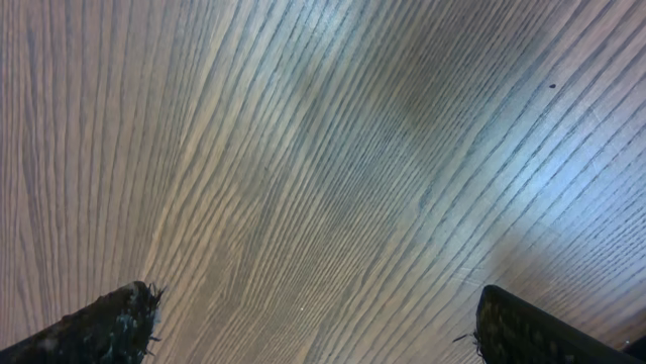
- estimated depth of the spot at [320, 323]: 29 centimeters
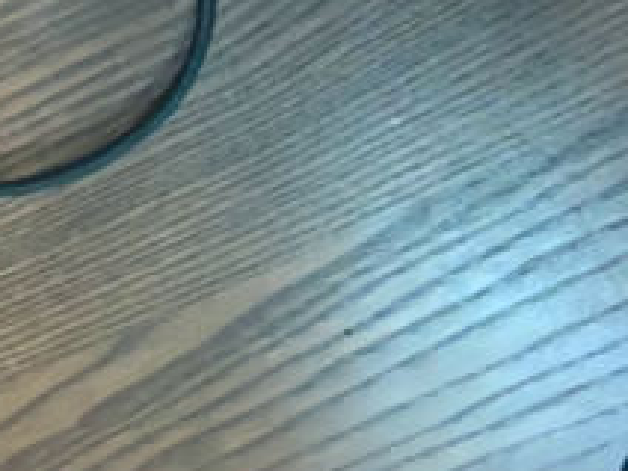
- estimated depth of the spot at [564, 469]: 28 centimeters
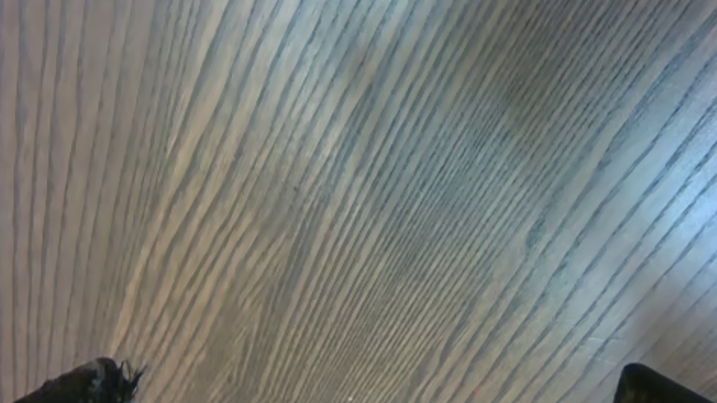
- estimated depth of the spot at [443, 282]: 24 centimeters
